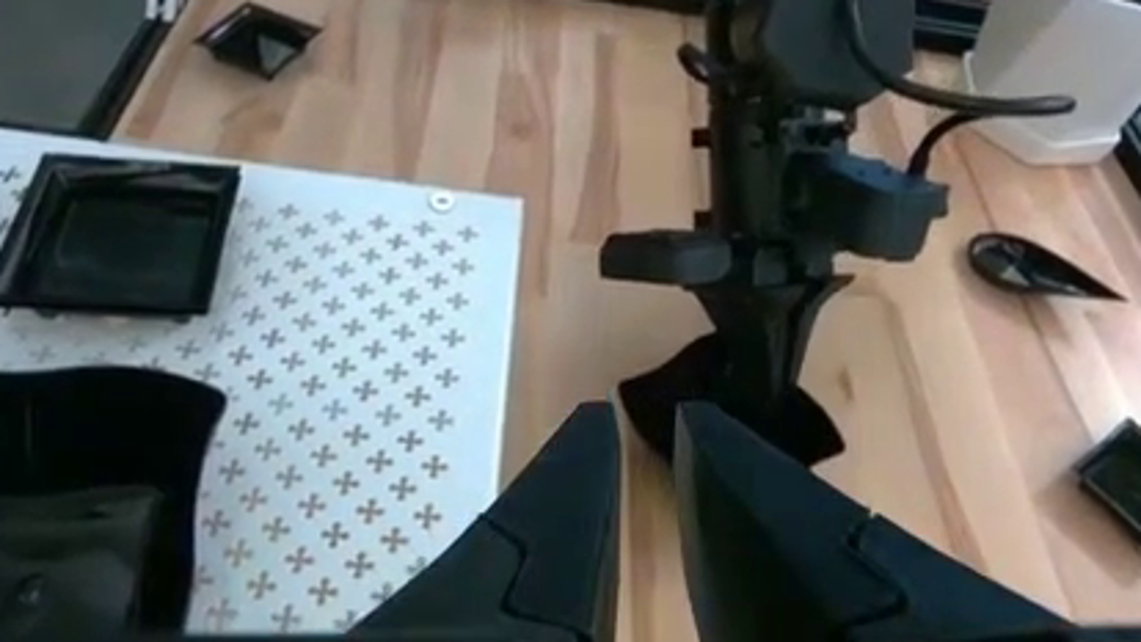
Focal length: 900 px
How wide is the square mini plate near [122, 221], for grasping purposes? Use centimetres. 6.3
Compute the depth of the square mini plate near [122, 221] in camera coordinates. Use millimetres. 287
